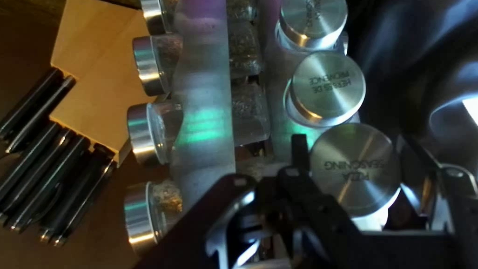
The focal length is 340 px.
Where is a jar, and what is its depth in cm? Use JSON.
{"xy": [354, 168], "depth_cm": 14.9}
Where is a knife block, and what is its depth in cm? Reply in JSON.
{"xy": [97, 68], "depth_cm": 45.4}
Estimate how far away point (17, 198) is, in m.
0.382
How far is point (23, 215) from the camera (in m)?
0.377
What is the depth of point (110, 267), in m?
0.474
